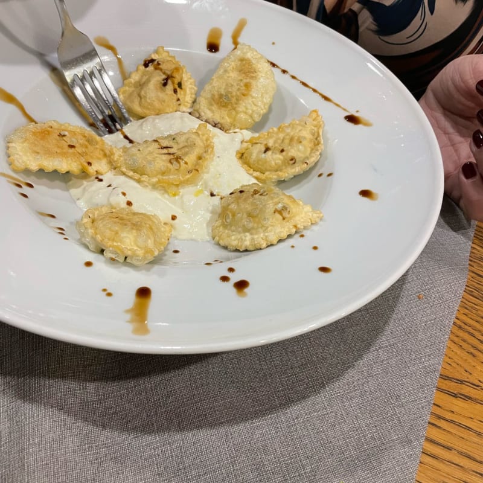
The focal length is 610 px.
> How far away does the fried ravioli @ [259, 218] sit from the point where this was shot (centimeters)? No need to be exact. Reply in plain English.
Looking through the camera, the fried ravioli @ [259, 218] is about 37 centimeters away.
> Estimate depth: the dark sauce droplet @ [139, 311]. [centimeters] No need to be exact. Reply in plain English.
The distance between the lens and the dark sauce droplet @ [139, 311] is 32 centimeters.
> How far apart, point to point, are the fork tine @ [100, 101] and the fried ravioli @ [259, 218] (centimeters)? No need to be exact. Reply in plain English.
The fried ravioli @ [259, 218] lies at a distance from the fork tine @ [100, 101] of about 16 centimeters.
> What is the distance between the stracciatella cheese @ [160, 201] and the spot at [366, 231], measured point to point (centimeters)? No need to be exact. Reply in plain English.
The distance from the stracciatella cheese @ [160, 201] to the spot at [366, 231] is 14 centimeters.
> For this photo, is the spot at [230, 399] or the fork tine @ [100, 101] closer to the camera? Reply in plain English.
Out of the spot at [230, 399] and the fork tine @ [100, 101], closest to the camera is the spot at [230, 399].
> Estimate depth: the golden fried ravioli @ [60, 150]. [centimeters] No need to be exact. Reply in plain English.
The depth of the golden fried ravioli @ [60, 150] is 39 centimeters.
> What's the front-to-back distance from the spot at [366, 231] to the spot at [141, 68], relative to the camera (centimeters)? No need to be exact. Reply in plain English.
The offset in depth of the spot at [141, 68] relative to the spot at [366, 231] is 9 centimeters.
> What is the true 3D distance from the dark sauce droplet @ [139, 311] to the golden fried ravioli @ [60, 150] (centimeters)? No need to be exact. Reply in plain English.
The straight-line distance between the dark sauce droplet @ [139, 311] and the golden fried ravioli @ [60, 150] is 13 centimeters.
